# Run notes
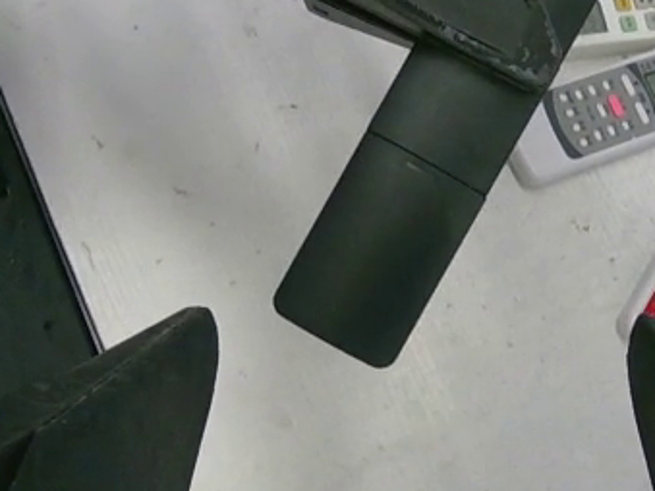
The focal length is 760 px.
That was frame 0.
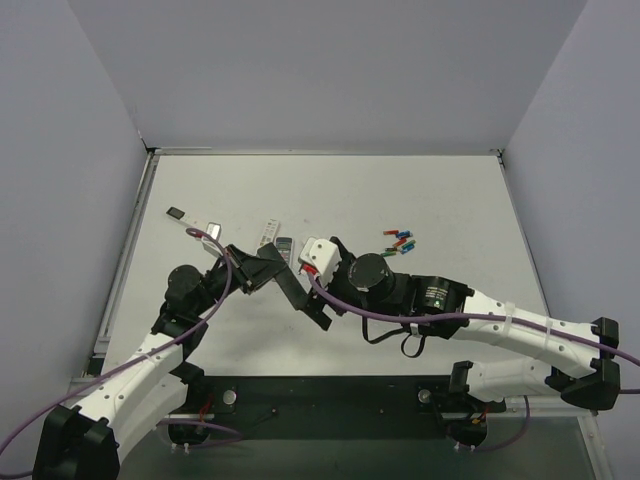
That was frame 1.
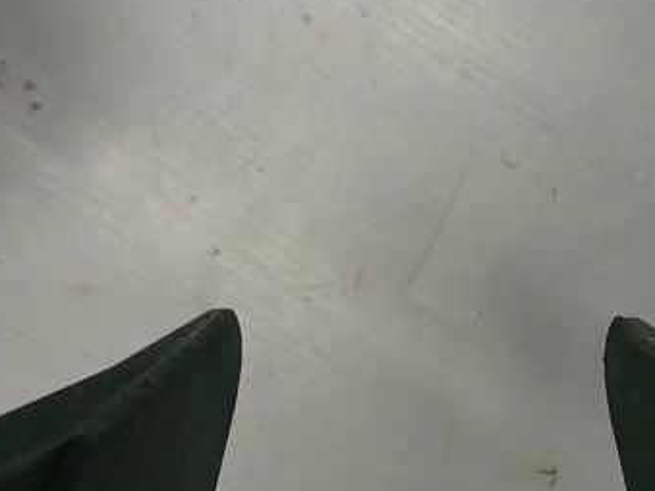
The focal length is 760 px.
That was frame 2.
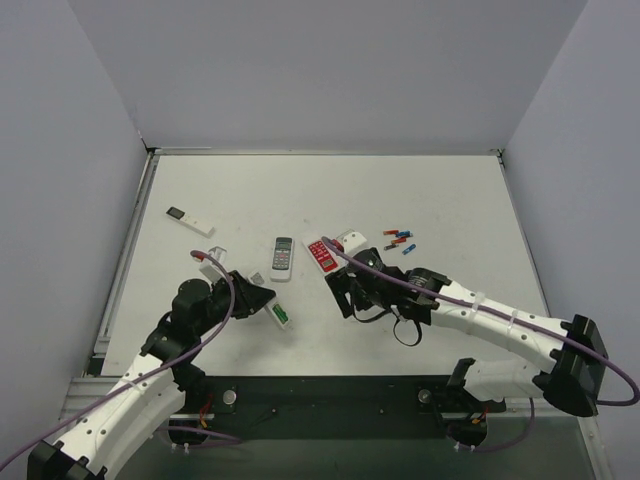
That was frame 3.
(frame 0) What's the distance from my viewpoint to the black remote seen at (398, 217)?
Close to 203 millimetres.
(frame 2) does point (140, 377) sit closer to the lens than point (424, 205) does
Yes.
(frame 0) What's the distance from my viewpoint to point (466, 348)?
I'd estimate 411 millimetres.
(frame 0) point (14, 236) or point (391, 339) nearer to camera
Point (391, 339) is closer to the camera.
